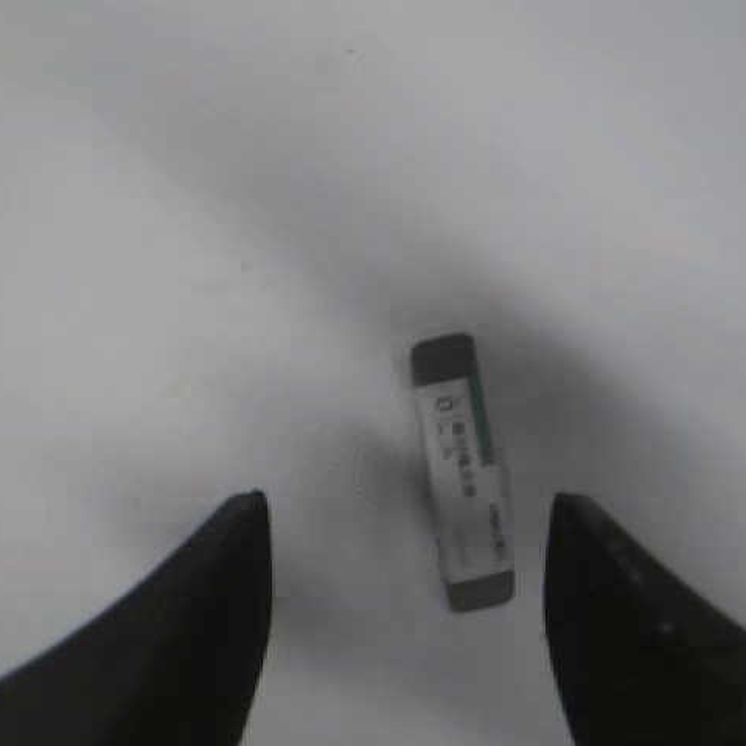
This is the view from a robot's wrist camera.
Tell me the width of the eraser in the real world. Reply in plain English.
Edge to edge, the eraser spans 0.017 m.
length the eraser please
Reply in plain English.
In real life, the eraser is about 0.064 m long.
